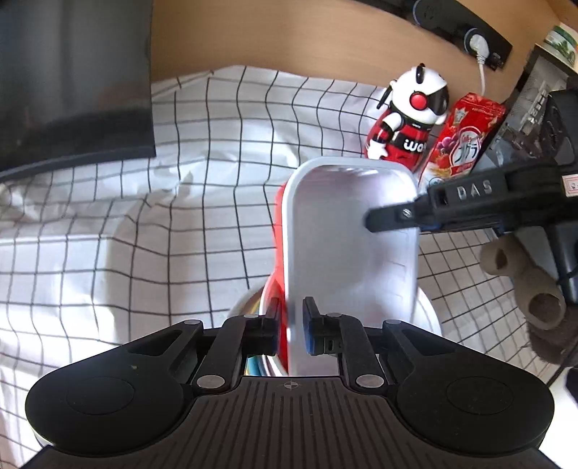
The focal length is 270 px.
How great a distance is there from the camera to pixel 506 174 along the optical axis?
3.85 inches

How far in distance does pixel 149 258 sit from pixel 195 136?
0.619 feet

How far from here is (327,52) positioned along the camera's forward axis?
34.3cm

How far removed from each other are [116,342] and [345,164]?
26.0cm

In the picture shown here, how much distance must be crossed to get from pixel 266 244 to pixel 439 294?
0.894ft

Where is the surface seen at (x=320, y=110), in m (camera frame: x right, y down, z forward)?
(0.053, -0.223, 0.433)

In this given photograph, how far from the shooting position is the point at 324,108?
1.424 feet

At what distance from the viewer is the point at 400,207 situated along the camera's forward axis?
16.4cm

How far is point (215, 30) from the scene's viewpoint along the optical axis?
0.911 ft

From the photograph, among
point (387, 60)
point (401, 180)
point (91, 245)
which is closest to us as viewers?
point (401, 180)

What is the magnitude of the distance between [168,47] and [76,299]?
1.112ft

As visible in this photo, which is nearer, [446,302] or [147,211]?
[147,211]

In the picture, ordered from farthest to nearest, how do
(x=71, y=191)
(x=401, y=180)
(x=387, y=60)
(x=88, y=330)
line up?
1. (x=387, y=60)
2. (x=71, y=191)
3. (x=88, y=330)
4. (x=401, y=180)

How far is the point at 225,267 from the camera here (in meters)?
0.32

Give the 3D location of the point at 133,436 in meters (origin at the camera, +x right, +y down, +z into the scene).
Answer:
(-0.032, 0.040, 0.037)

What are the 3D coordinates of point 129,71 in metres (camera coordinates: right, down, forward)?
(-0.165, -0.172, 0.202)

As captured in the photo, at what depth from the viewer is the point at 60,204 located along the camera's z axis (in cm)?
30.1

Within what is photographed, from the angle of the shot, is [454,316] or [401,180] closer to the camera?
[401,180]

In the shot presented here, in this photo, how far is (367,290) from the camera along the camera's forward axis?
194 mm

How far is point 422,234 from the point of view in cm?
43.3

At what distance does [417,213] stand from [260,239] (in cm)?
23.7

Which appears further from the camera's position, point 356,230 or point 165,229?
point 165,229

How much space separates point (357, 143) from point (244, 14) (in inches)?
12.11
